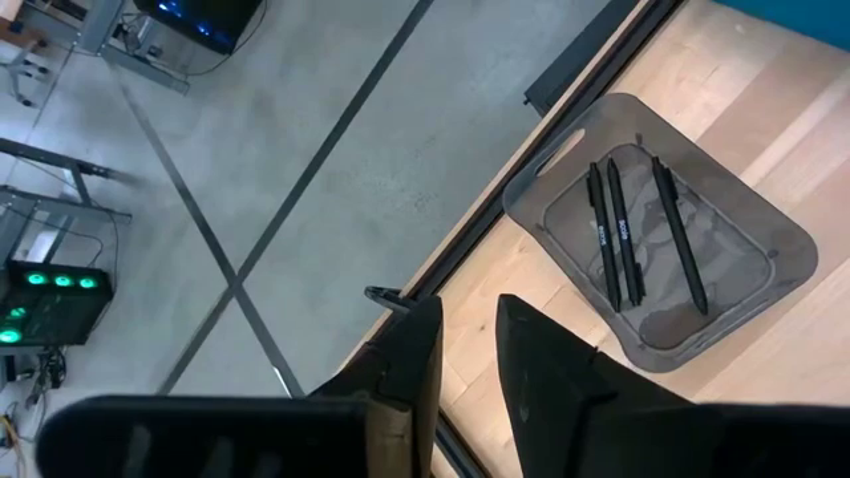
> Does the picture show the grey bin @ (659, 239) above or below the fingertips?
above
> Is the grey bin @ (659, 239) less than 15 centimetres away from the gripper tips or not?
nope
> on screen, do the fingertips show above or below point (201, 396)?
above
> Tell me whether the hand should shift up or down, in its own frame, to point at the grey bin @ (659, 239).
down
